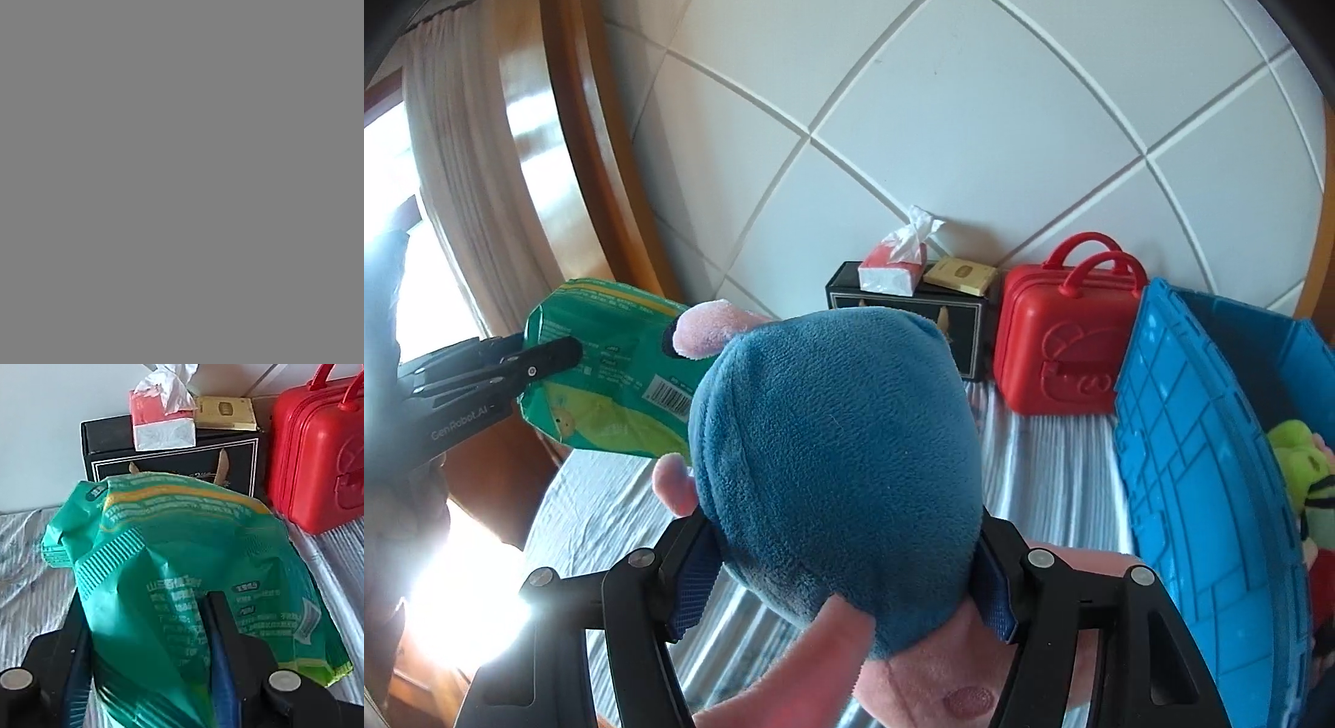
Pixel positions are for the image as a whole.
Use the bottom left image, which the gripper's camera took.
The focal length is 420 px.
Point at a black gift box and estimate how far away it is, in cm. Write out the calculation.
Pixel: (107, 448)
Edges: (81, 449), (264, 460)
Span in the image = sqrt((264 - 81)**2 + (460 - 449)**2) = 183 px
True span ~ 29.2 cm
Depth = focal length * true span / span in the image = 420 * 29.2 / 183 = 67.0 cm
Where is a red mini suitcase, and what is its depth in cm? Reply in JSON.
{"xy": [334, 459], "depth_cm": 57.3}
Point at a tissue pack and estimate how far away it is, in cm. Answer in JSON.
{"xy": [160, 415], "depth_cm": 57.5}
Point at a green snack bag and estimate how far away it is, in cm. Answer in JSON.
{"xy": [182, 579], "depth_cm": 10.6}
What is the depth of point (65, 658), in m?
0.09
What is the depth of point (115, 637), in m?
0.10
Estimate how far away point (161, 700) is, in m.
0.10
